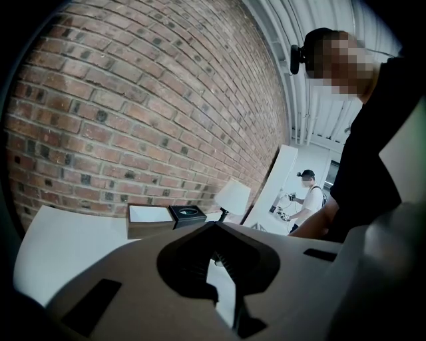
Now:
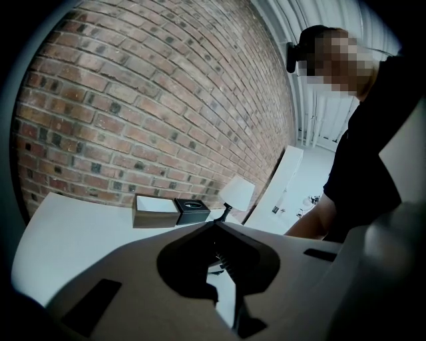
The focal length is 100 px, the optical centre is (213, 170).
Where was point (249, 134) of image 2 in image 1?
[243, 135]
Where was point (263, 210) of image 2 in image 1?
[260, 210]
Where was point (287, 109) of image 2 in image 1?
[281, 109]
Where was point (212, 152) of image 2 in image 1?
[206, 156]
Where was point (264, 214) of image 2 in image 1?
[261, 215]
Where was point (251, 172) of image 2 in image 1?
[246, 173]
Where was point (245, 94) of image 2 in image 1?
[238, 95]
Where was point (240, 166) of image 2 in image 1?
[235, 168]
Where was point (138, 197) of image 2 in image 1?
[130, 207]
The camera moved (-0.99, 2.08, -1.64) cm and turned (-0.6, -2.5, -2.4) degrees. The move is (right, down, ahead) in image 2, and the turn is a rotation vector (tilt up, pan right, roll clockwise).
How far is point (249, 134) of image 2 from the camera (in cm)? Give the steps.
Same point in image 1: (243, 135)
Lens distortion: small
Corrected for the turn = (243, 135) rotated by (0.6, 2.5, 2.4) degrees = (249, 135)
Parallax in y = 135 - 134 = 1 px, too small to triangulate
Depth: about 76.6 cm
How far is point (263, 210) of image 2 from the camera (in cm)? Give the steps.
Same point in image 1: (260, 210)
Lens distortion: too large to triangulate
Depth: about 142.7 cm
